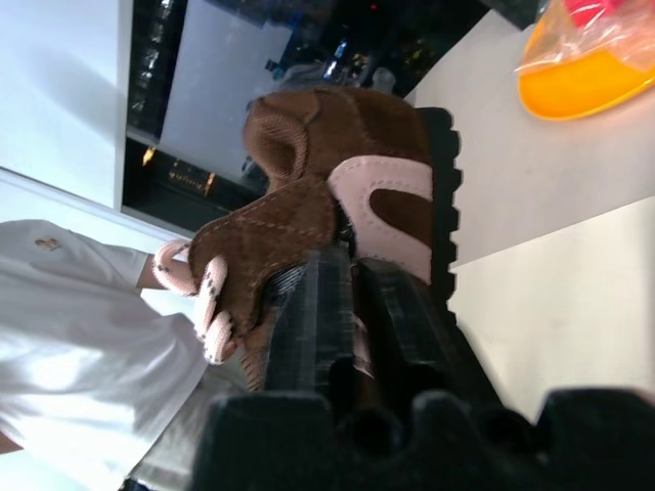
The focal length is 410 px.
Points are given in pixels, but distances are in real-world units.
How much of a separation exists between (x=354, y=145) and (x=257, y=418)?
0.095 meters

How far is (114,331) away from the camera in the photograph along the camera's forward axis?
770 mm

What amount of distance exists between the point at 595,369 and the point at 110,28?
129.8 cm

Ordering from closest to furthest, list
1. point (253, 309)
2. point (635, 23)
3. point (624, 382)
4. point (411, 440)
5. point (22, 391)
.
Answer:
1. point (411, 440)
2. point (253, 309)
3. point (624, 382)
4. point (635, 23)
5. point (22, 391)

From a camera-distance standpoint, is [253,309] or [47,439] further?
[47,439]

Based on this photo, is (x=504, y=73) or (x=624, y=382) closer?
(x=624, y=382)

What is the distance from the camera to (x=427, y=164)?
0.133 metres

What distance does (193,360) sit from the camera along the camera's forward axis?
2.628 feet

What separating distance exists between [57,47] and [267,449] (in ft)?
4.819

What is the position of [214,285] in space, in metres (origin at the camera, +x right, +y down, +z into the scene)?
(-0.033, 0.012, 0.126)

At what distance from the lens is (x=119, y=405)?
2.351ft

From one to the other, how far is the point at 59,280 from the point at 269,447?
89.3 centimetres

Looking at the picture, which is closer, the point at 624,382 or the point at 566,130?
the point at 624,382

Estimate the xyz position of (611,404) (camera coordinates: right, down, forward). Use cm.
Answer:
(4.0, 2.2, 5.5)

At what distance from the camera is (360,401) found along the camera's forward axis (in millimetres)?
87

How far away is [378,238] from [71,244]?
2.972 ft

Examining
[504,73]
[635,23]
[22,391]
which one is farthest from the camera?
[22,391]

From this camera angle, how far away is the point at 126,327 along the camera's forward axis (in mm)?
790

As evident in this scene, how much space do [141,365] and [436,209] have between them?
2.496ft

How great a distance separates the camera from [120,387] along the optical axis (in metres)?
0.728

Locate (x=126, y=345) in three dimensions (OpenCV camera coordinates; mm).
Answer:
(-364, 187, 764)

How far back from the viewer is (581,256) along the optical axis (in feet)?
0.912

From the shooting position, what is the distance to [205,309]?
0.127 meters
